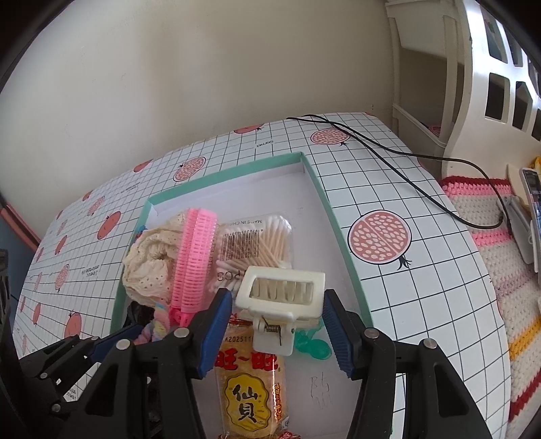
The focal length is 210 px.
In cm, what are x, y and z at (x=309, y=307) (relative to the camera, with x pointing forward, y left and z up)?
(10.3, -1.8, -3.6)

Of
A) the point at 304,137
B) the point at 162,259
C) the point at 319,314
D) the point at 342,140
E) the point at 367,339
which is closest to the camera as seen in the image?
the point at 367,339

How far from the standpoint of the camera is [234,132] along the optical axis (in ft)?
1.269

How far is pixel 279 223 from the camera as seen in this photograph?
17.6 centimetres

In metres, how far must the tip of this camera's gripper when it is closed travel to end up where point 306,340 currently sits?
0.040

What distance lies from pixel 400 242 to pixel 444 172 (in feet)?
0.465

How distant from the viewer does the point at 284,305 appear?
0.105 m

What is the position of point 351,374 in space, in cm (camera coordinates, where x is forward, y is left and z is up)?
(6.2, -2.9, -5.1)

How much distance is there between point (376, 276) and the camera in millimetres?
159

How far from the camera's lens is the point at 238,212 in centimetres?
23.1

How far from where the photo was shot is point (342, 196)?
22.0cm

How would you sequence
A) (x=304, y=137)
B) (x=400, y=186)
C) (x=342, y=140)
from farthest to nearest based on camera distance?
(x=304, y=137), (x=342, y=140), (x=400, y=186)

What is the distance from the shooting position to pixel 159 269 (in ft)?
0.480

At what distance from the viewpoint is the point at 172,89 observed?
1.124 ft

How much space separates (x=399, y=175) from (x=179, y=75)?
18.56 inches

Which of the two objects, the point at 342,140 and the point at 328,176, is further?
the point at 342,140

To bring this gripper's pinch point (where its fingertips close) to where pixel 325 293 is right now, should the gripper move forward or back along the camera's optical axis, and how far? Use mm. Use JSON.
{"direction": "back", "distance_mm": 24}

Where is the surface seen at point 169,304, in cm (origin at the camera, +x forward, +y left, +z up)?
(14.5, 8.3, -5.3)

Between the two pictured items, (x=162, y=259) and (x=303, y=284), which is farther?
(x=162, y=259)

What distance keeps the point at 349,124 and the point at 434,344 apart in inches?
14.74

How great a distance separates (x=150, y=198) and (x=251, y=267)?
219 mm

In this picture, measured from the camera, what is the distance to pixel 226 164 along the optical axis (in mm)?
312

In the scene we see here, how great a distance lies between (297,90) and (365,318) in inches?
17.70

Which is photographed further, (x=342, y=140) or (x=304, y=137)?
(x=304, y=137)

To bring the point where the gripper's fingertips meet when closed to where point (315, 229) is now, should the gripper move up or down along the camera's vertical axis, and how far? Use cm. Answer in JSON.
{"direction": "up", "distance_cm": 4.5}

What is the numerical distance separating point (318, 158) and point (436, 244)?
0.191 meters

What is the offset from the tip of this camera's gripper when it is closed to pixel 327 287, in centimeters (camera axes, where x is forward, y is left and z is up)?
(3.1, -4.2, -0.3)
